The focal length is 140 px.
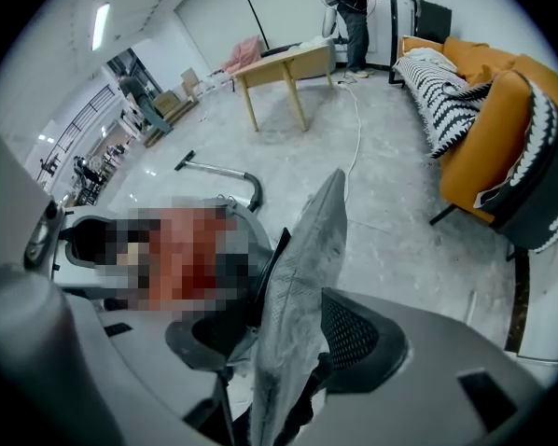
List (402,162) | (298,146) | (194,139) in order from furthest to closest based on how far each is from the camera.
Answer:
(194,139) → (298,146) → (402,162)

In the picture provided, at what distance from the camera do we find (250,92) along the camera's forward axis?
1674mm

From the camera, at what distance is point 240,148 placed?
952 mm

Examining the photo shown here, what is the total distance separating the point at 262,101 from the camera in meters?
1.323

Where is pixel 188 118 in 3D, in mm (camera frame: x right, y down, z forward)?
(-1894, -2203, 2269)

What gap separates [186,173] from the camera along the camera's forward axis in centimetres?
107.9

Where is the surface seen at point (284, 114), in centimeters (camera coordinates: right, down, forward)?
(4.3, -91.4, 101.7)

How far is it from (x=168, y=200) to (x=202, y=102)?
334.5 centimetres

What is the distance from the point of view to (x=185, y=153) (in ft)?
4.314

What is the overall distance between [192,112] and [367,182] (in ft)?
12.469

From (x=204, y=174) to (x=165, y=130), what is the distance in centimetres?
319.2

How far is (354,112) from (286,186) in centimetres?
80.6

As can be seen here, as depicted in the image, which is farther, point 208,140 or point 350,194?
point 208,140

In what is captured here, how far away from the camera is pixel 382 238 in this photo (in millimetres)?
447

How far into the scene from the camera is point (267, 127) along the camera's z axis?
985mm

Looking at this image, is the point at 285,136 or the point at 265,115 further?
the point at 265,115

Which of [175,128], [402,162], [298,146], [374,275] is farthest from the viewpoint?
[175,128]

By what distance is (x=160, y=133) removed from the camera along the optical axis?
8.122ft

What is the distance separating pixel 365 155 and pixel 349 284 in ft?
2.014

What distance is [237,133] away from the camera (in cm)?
108.9

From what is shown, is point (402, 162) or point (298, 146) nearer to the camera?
point (402, 162)

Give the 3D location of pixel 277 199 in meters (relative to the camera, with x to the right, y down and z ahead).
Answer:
(-0.007, -0.111, 0.652)

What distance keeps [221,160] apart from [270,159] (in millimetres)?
421
